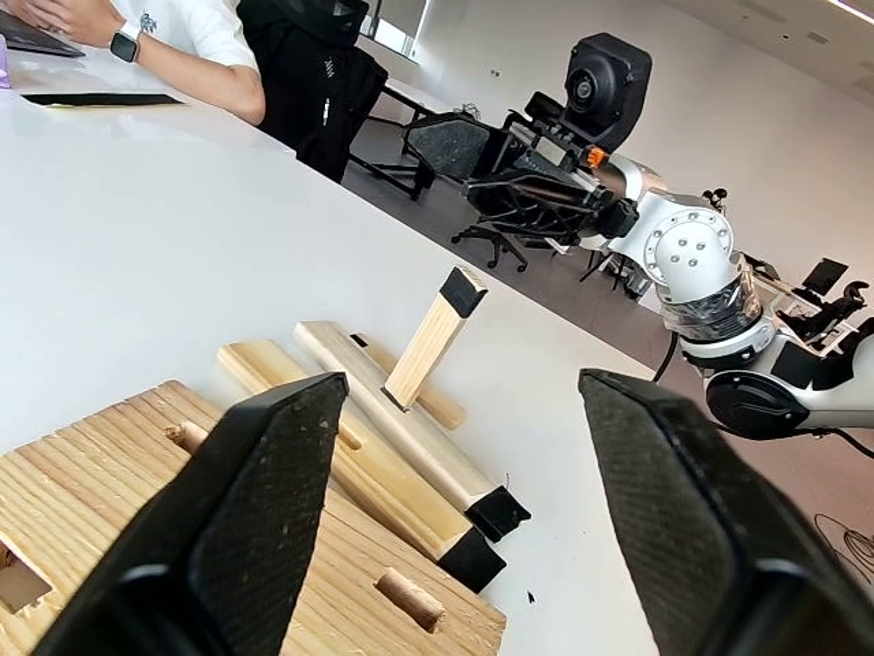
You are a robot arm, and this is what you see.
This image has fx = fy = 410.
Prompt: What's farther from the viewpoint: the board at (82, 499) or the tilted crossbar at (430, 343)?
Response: the tilted crossbar

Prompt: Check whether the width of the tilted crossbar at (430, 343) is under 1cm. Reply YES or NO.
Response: NO

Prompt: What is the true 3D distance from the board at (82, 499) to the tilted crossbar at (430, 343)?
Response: 197mm

